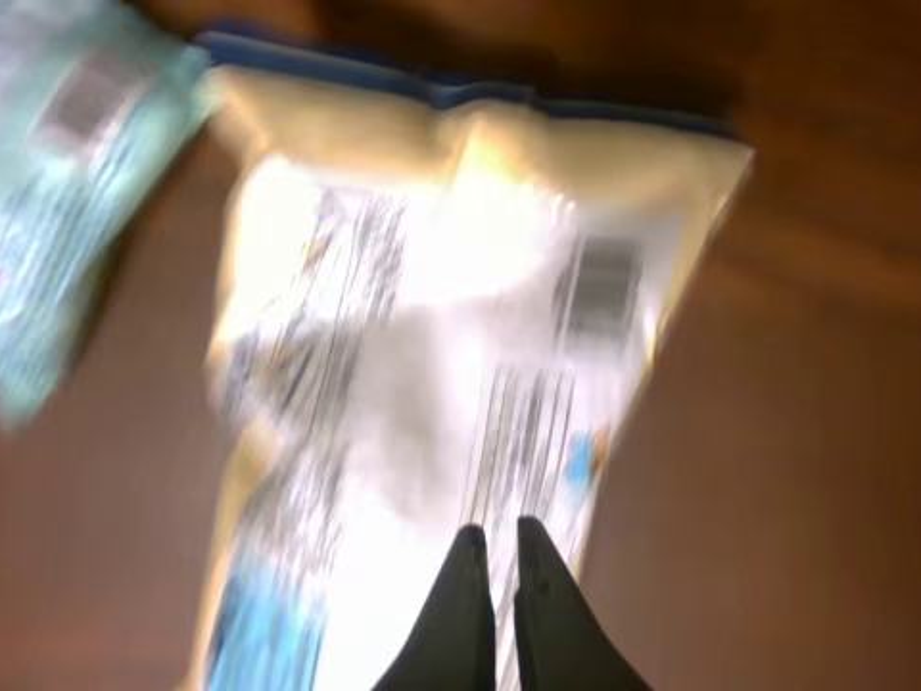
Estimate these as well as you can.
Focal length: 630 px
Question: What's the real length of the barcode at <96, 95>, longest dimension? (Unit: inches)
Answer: 1.0

